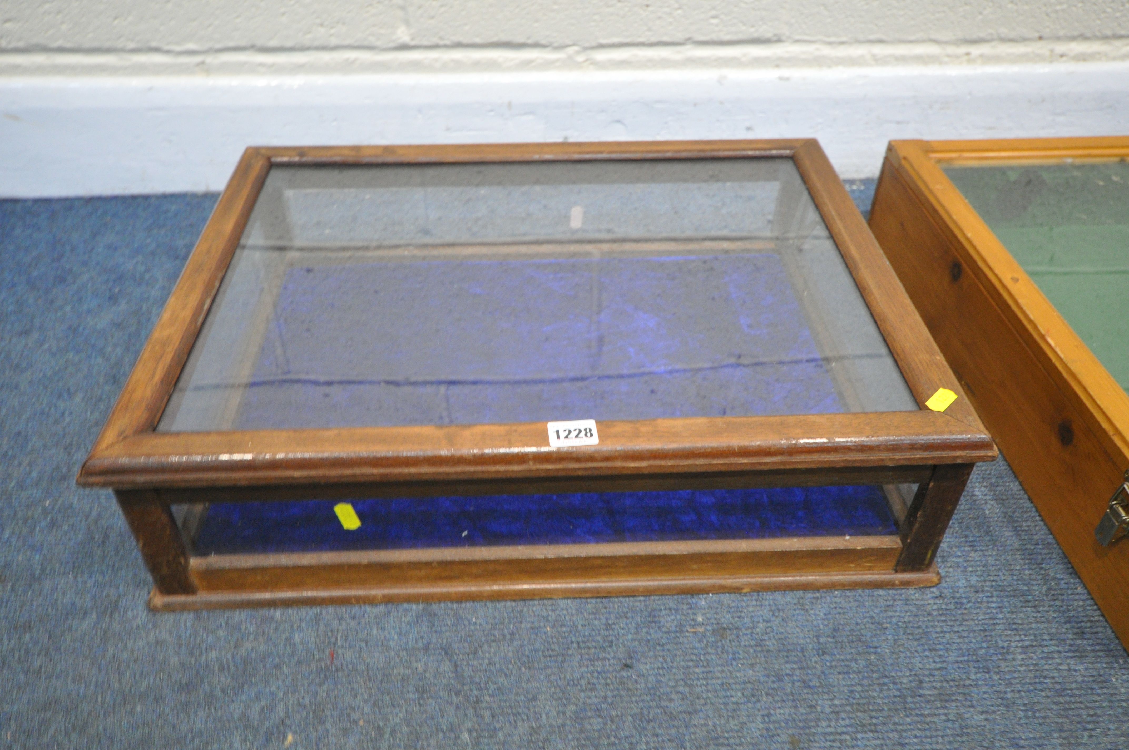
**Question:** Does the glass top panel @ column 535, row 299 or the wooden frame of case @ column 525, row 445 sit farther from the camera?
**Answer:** the glass top panel

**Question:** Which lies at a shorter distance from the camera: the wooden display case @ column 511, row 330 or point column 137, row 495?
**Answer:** point column 137, row 495

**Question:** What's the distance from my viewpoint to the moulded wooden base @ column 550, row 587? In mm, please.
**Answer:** 839 millimetres

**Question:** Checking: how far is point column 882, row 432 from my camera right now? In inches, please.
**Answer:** 29.3 inches

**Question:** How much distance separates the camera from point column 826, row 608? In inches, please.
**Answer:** 33.1 inches

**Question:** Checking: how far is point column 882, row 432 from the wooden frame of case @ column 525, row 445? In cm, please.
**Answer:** 23.2 centimetres

